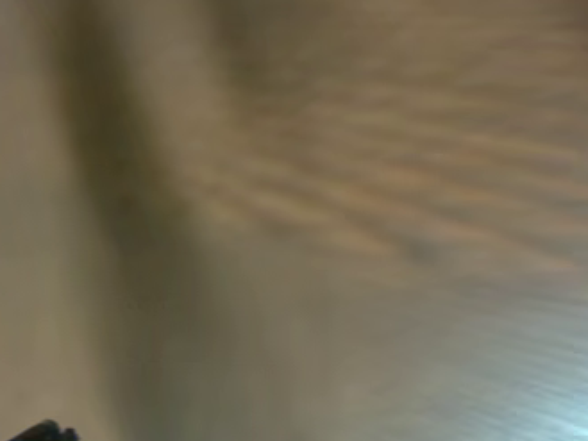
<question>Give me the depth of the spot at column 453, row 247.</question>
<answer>222mm</answer>
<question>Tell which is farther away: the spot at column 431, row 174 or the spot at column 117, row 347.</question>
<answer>The spot at column 117, row 347</answer>
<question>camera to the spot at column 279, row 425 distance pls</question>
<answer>291mm</answer>
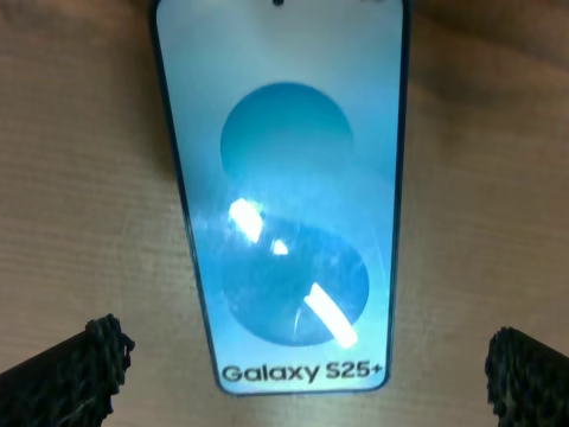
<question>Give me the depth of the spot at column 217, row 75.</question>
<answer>118mm</answer>
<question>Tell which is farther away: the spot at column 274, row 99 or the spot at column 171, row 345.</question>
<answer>The spot at column 171, row 345</answer>
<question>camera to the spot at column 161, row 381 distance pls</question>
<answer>177mm</answer>
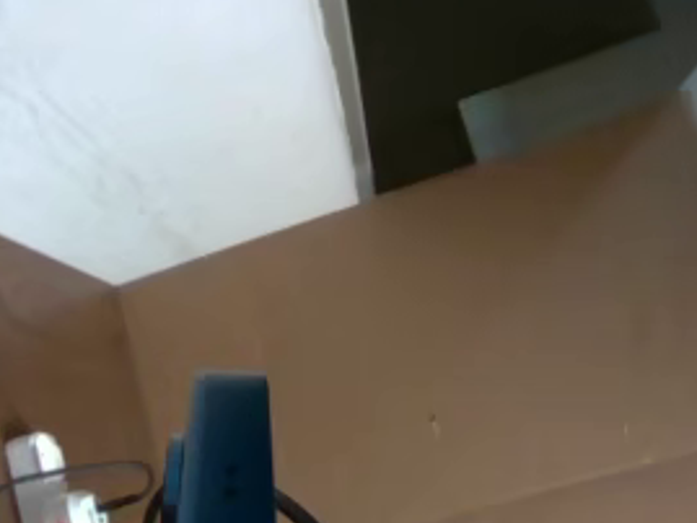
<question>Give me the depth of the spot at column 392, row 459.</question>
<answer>1052mm</answer>
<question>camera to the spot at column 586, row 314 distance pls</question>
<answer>1053mm</answer>
